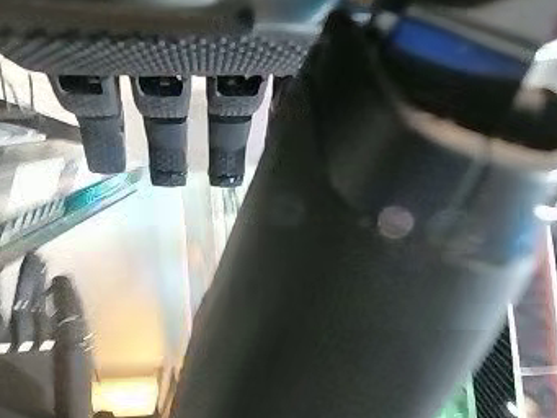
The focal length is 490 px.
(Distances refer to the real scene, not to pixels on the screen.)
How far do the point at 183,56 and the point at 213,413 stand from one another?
59 mm

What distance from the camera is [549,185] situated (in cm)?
5.9

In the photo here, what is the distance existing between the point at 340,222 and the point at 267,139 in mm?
19

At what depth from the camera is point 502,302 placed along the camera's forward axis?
0.216ft

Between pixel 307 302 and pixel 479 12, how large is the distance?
3.8 centimetres

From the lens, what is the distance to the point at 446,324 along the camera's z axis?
0.063 metres

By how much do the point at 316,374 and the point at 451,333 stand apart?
0.058 ft

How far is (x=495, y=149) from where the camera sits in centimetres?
5.6

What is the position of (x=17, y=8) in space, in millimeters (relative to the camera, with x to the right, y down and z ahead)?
(-36, -27, 66)

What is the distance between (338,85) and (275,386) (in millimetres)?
41

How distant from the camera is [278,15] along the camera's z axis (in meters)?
0.073

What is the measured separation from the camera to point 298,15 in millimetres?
72

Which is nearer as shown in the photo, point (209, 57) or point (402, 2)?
point (402, 2)

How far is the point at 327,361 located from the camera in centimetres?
6.5

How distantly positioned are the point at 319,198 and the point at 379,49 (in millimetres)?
18

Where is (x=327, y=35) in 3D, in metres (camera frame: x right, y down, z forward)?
(0.006, -0.023, 0.067)

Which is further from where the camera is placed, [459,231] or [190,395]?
[190,395]

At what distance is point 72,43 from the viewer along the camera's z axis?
0.265 ft

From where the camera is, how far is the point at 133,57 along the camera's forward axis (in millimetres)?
86

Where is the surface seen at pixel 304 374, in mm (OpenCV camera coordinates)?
(3, 22, 66)

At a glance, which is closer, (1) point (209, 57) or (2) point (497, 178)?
(2) point (497, 178)
